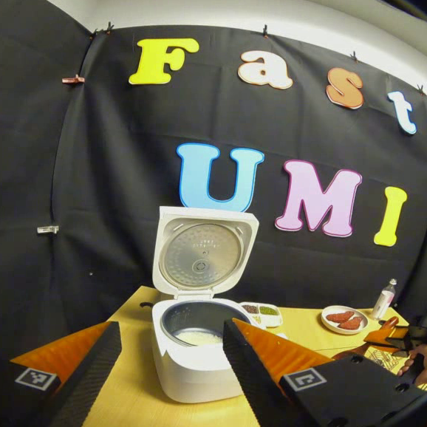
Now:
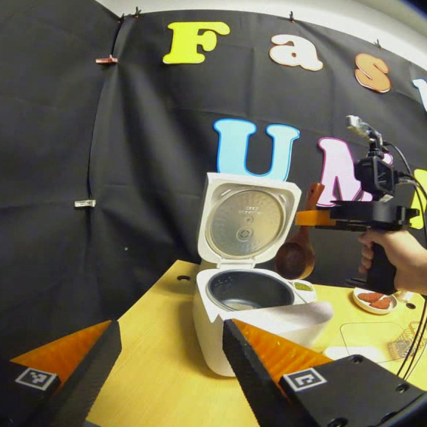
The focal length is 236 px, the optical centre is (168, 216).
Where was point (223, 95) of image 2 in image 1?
[187, 118]
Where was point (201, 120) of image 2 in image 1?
[164, 145]
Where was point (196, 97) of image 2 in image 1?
[159, 120]
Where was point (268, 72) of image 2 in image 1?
[235, 91]
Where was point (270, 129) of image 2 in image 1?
[234, 153]
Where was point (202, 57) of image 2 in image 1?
[168, 77]
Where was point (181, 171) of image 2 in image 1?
[143, 197]
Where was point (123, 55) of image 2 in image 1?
[90, 75]
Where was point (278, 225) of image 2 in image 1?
[236, 257]
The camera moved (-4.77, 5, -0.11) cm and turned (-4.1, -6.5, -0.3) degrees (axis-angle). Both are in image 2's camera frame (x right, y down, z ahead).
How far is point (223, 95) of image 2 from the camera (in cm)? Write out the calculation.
Match in image 1: (187, 118)
Lens distortion: too large to triangulate
Depth ~ 82.7 cm
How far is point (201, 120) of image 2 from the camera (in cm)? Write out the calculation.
Match in image 1: (164, 145)
Lens distortion: too large to triangulate
Depth ~ 87.5 cm
